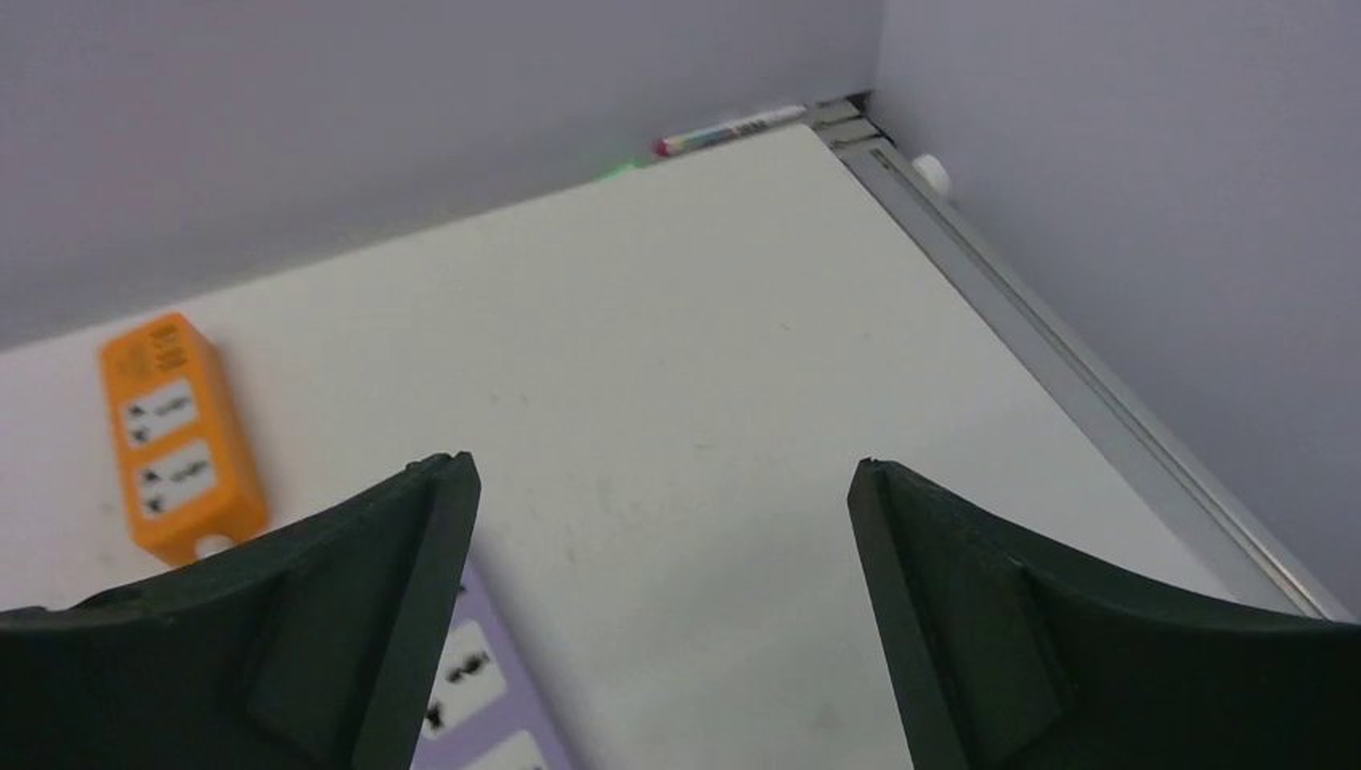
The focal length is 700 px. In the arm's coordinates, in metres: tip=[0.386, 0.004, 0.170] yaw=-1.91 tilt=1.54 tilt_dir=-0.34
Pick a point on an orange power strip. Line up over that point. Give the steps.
Orange power strip: at (186, 466)
Spot straight below the gripper: (701, 691)
Gap right in the picture: about -0.251 m
Gap up in the picture: about 0.102 m
Picture right, in the arm's axes = (cos(yaw), sin(yaw)) = (cos(-1.91), sin(-1.91)) = (-0.333, -0.943)
Picture up, in the arm's axes = (-sin(yaw), cos(yaw)) = (0.943, -0.333)
Move = gap right * picture right + gap up * picture up = -0.251 * (-0.333, -0.943) + 0.102 * (0.943, -0.333) = (0.180, 0.203) m
Goal = tip + move = (0.386, 0.004) + (0.180, 0.203) = (0.566, 0.207) m
Distance to move = sqrt(0.180^2 + 0.203^2) = 0.271 m
Lined up before the move (within 0.02 m)? 0.271 >= 0.02, so no
